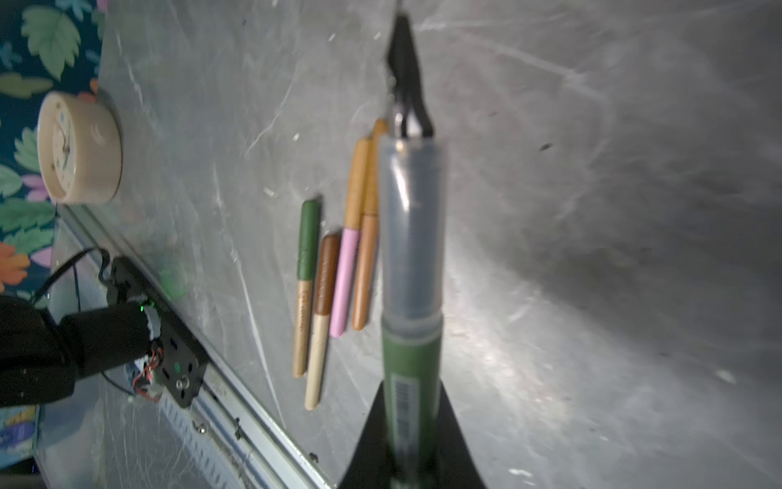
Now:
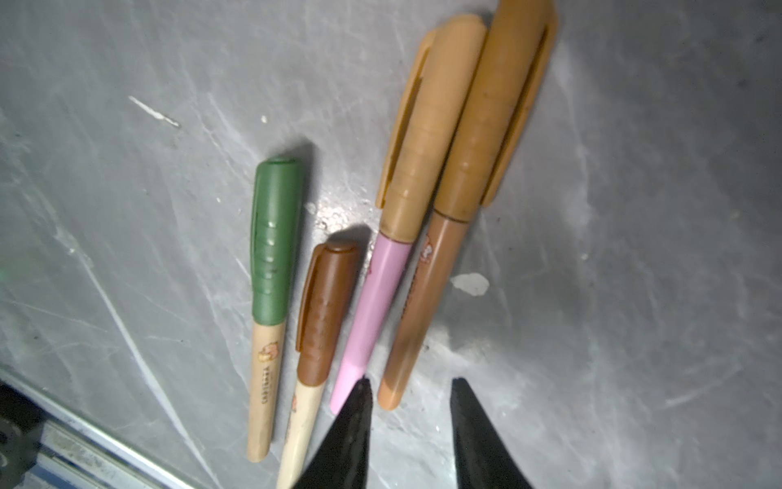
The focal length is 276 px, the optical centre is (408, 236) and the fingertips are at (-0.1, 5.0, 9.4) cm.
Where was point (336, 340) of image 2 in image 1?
[332, 287]
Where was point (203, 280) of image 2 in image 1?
[281, 267]
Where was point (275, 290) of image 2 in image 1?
[306, 260]
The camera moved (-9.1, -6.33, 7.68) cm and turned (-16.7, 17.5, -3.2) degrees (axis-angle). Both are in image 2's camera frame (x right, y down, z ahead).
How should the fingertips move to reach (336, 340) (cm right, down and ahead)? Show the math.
In image 1: (332, 287)
Lens distortion: small
Without the rotation = (332, 287) rotated by (16.7, -17.5, 3.2) degrees = (229, 199)
Disparity in y = 199 - 340 = -141 px
Pixels from centre = 199 - 236 = -37 px
Depth = (focal length × move down - pixels from centre × move ahead) / disparity = (276 × (-6.33) - (-37) × 7.68) / (-141) = (-1747.08 - (-284.16)) / (-141) = -1462.92 / (-141) = 10.4 cm
Right of the camera ≈ -2.7 cm
Down from the camera ≈ 3.7 cm
Offset = (right, down, depth) - fingertips = (-2.7, 3.7, 10.4) - (-0.1, 5.0, 9.4) = (-2.6, -1.3, 1.0) cm
Is that point where the fingertips would close? maybe
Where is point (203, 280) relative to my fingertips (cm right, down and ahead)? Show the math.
In image 1: (281, 267)
Lens distortion: small
Without the rotation = (281, 267) rotated by (16.7, -17.5, 3.2) degrees = (154, 171)
Disparity in y = 171 - 280 = -109 px
Pixels from centre = 171 - 236 = -65 px
Depth = (focal length × move down - pixels from centre × move ahead) / disparity = (276 × (-6.33) - (-65) × 7.68) / (-109) = (-1747.08 - (-499.2)) / (-109) = -1247.88 / (-109) = 11.4 cm
Right of the camera ≈ -8.6 cm
Down from the camera ≈ 1.8 cm
Offset = (right, down, depth) - fingertips = (-8.6, 1.8, 11.4) - (-0.1, 5.0, 9.4) = (-8.5, -3.2, 2.0) cm
Is that point where the fingertips would close? no
